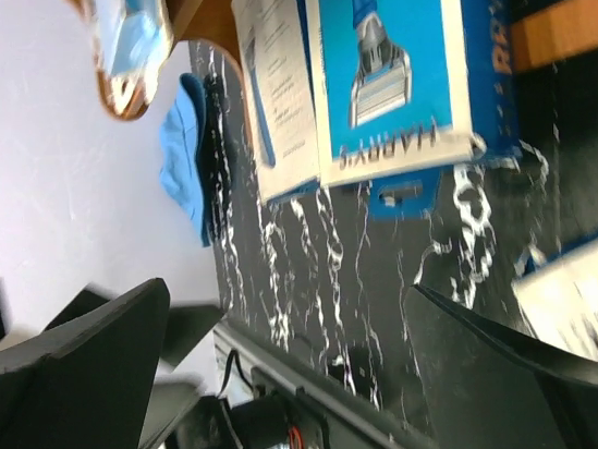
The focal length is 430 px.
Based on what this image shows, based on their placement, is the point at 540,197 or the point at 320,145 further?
the point at 320,145

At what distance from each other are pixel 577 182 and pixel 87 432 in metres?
0.220

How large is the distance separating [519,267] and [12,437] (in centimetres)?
23.7

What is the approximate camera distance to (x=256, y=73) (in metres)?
0.351

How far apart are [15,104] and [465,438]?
29.67 inches

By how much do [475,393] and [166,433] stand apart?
0.212 meters

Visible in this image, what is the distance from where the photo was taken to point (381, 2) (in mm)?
219

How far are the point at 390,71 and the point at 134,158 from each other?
1.976ft

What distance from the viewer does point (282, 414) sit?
20.10 inches

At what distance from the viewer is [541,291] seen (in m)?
0.184

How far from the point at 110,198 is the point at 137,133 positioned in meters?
0.120

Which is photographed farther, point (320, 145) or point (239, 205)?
point (239, 205)

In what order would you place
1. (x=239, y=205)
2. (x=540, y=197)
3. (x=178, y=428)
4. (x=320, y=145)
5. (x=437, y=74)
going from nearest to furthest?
(x=437, y=74) < (x=540, y=197) < (x=320, y=145) < (x=178, y=428) < (x=239, y=205)

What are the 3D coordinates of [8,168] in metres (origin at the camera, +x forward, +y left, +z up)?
(0.638, 0.446, 0.086)

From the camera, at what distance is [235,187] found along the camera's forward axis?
60.0 centimetres

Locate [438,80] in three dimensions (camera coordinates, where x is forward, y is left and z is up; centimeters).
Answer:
(19.1, -6.1, 6.3)

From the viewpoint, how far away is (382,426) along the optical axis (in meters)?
0.374

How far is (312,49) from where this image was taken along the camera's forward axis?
274 millimetres

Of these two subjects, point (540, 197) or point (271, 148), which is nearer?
point (540, 197)

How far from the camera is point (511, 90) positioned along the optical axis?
7.13 inches

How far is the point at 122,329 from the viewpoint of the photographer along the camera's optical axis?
0.109 meters

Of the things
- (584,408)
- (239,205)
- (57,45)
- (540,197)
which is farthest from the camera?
(57,45)

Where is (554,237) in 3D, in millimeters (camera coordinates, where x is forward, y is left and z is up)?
(215, -128, -6)
